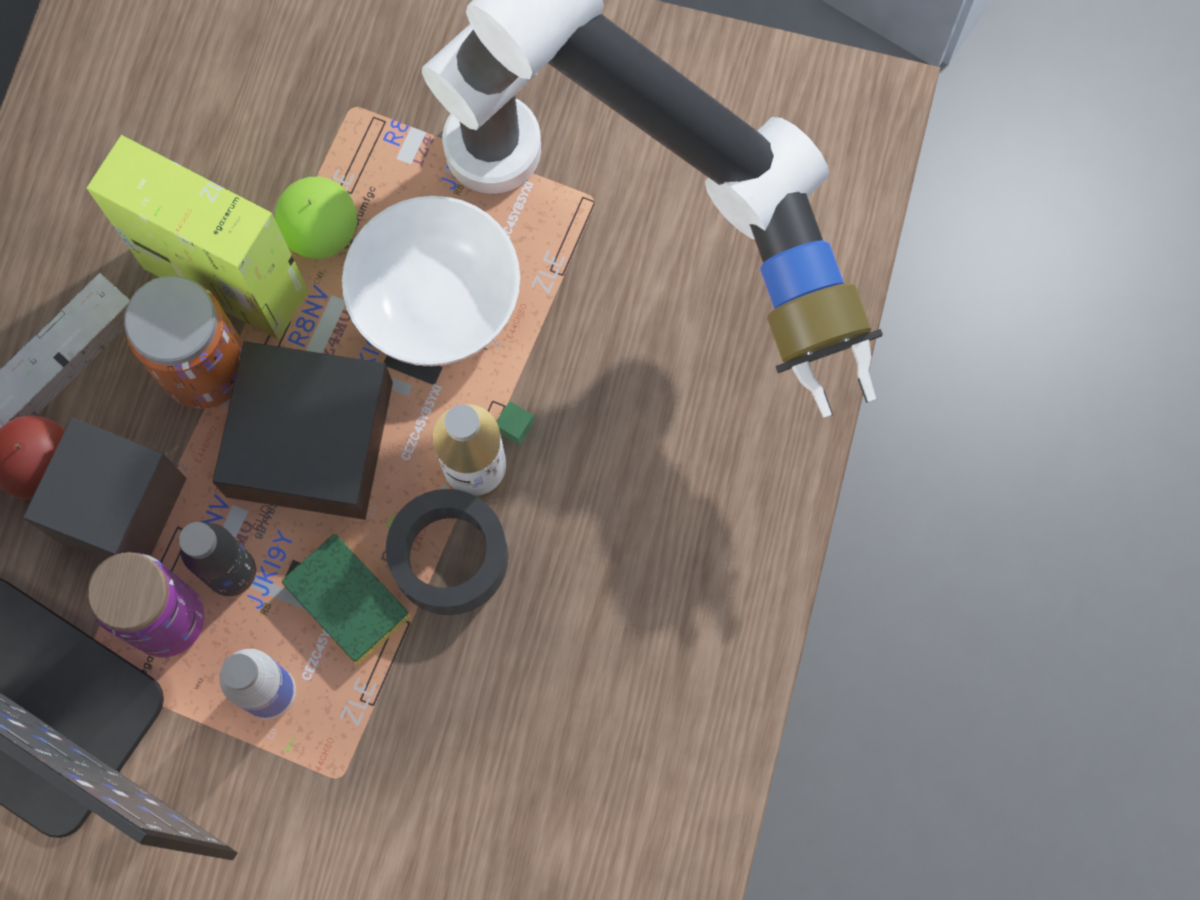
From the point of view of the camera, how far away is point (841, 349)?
62.91 inches

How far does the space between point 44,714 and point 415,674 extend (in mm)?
344

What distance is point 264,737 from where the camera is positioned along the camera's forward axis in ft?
5.62

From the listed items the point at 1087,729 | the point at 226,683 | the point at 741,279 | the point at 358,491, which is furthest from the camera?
the point at 1087,729

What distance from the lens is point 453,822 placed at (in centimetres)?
169.4

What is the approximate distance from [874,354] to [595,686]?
90.6cm

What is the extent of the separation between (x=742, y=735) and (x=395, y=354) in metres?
0.48

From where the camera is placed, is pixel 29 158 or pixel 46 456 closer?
pixel 46 456

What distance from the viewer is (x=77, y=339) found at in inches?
69.79

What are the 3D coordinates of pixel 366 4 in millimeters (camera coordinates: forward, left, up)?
(1901, 241, 459)

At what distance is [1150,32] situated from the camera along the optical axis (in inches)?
101.95

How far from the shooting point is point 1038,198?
252.8 cm

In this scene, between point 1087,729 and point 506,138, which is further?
point 1087,729

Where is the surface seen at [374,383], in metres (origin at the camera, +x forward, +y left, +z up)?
(1.730, 0.212, 0.062)

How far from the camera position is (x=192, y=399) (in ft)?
5.76

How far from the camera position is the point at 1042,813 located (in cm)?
232.1

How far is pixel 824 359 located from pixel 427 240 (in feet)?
1.34
